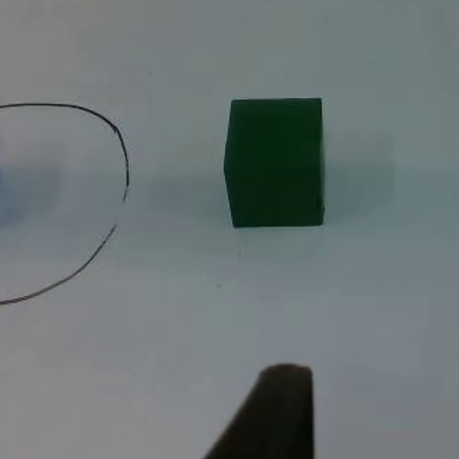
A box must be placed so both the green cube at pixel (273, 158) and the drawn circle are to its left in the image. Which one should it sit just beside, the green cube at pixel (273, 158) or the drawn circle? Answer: the green cube
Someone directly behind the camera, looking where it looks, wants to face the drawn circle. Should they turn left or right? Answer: left
